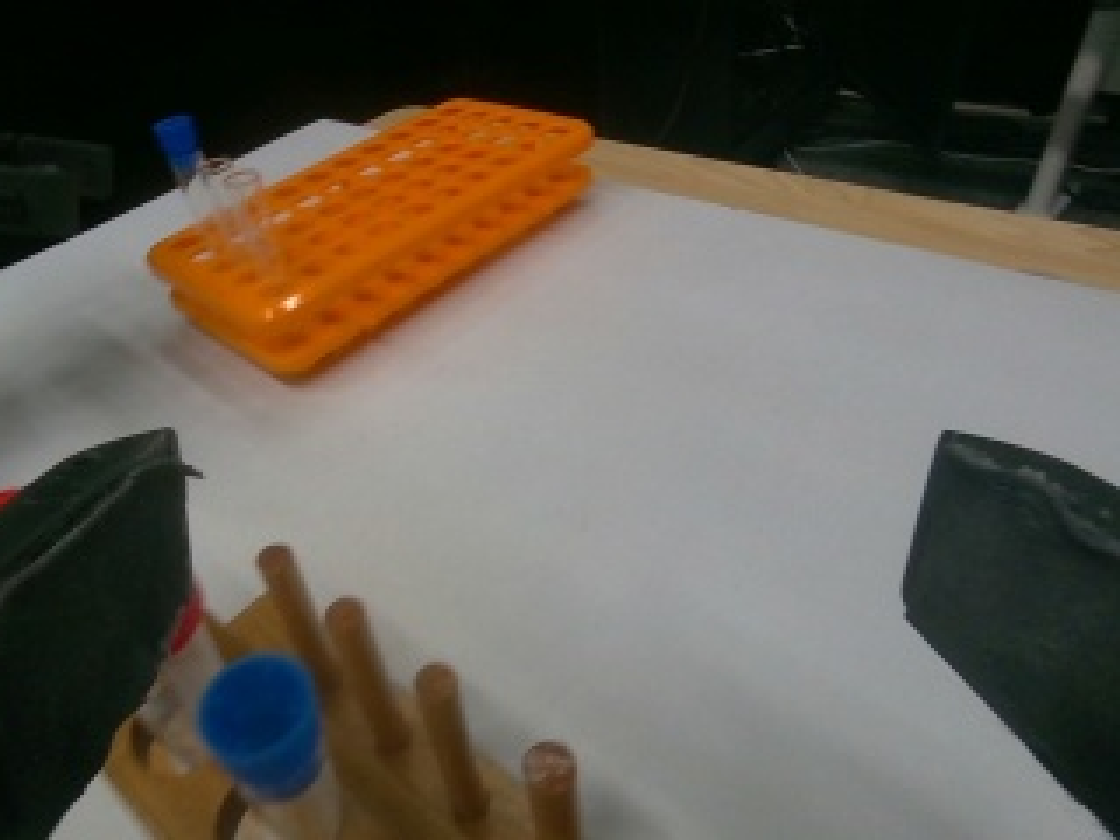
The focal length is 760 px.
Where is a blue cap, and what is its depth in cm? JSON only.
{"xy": [260, 708], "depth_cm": 10.9}
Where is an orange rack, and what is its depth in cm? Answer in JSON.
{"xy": [400, 211], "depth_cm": 39.7}
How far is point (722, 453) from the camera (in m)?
0.30
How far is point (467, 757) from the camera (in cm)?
17.1
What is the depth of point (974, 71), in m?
1.70
